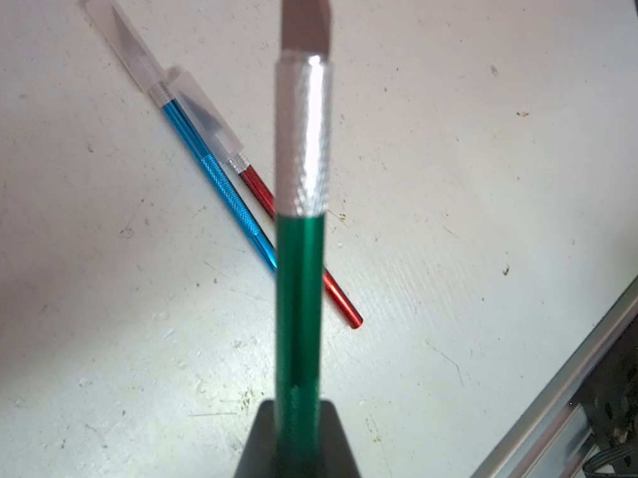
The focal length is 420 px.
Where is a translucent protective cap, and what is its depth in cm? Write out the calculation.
Position in the image: (224, 144)
Endpoints: (171, 71), (243, 169)
Apparent span = √((243 - 171)² + (169 - 71)²) = 122 px
Real span ≈ 5.2 cm
Depth = focal length · real span / apparent span = 420 · 5.2 / 122 = 17.9 cm
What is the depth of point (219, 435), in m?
0.182
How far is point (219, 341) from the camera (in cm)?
18.6
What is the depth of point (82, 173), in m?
0.170
